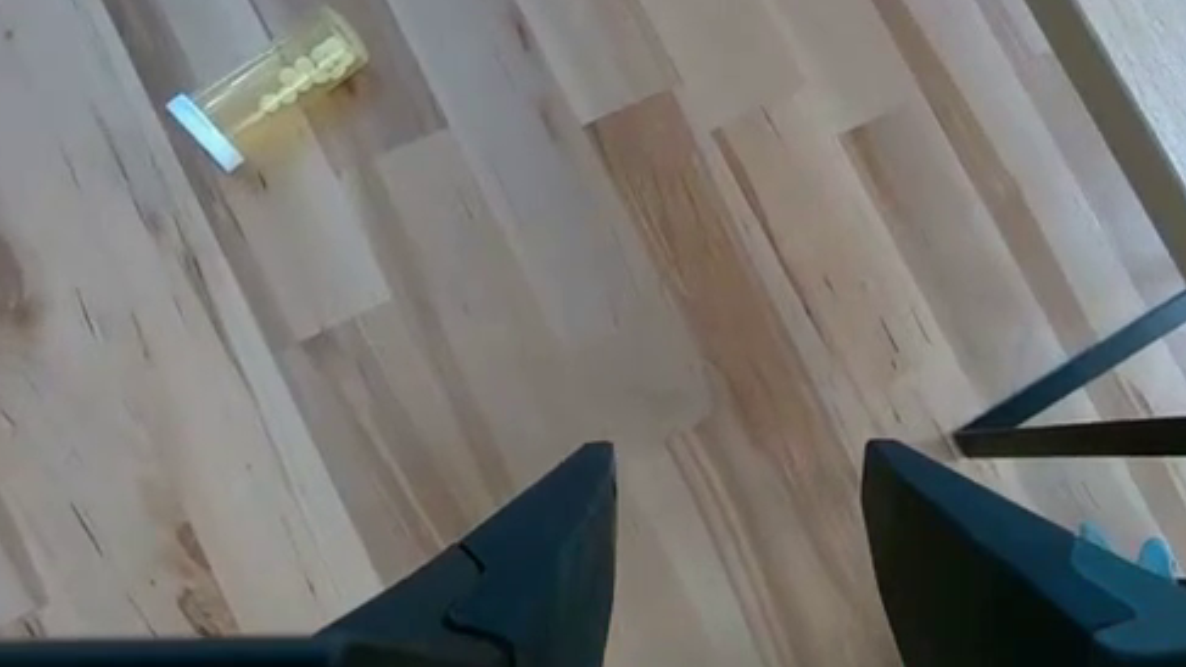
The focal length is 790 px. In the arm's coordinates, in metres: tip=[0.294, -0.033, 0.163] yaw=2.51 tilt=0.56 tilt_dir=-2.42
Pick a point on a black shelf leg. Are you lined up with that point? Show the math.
Black shelf leg: pixel (1080, 361)
Where the gripper would land: (641, 480)
Gap right in the image ≈ 0.177 m
Gap up in the image ≈ 0.049 m
Image right, in the arm's axes = (cos(yaw), sin(yaw)) = (cos(2.51), sin(2.51)) = (-0.807, 0.590)
Image up, in the arm's axes = (-sin(yaw), cos(yaw)) = (-0.590, -0.807)
Move = gap right × image right + gap up × image up = 0.177 × (-0.807, 0.590) + 0.049 × (-0.590, -0.807) = (-0.172, 0.065) m
Goal = tip + move = (0.294, -0.033) + (-0.172, 0.065) = (0.122, 0.032) m
Length of the move = √((-0.172)² + 0.065²) = 0.184 m
Lined up (within 0.02 m)? 0.184 ≥ 0.02, so no
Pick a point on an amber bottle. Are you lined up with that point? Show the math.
Amber bottle: pixel (273, 86)
Where the gripper would land: (641, 480)
Gap right in the image ≈ -0.133 m
Gap up in the image ≈ 0.134 m
Image right, in the arm's axes = (cos(yaw), sin(yaw)) = (cos(2.51), sin(2.51)) = (-0.807, 0.590)
Image up, in the arm's axes = (-sin(yaw), cos(yaw)) = (-0.590, -0.807)
Move = gap right × image right + gap up × image up = -0.133 × (-0.807, 0.590) + 0.134 × (-0.590, -0.807) = (0.028, -0.187) m
Goal = tip + move = (0.294, -0.033) + (0.028, -0.187) = (0.322, -0.220) m
Length of the move = √(0.028² + (-0.187)²) = 0.189 m
Lined up (within 0.02 m)? 0.189 ≥ 0.02, so no
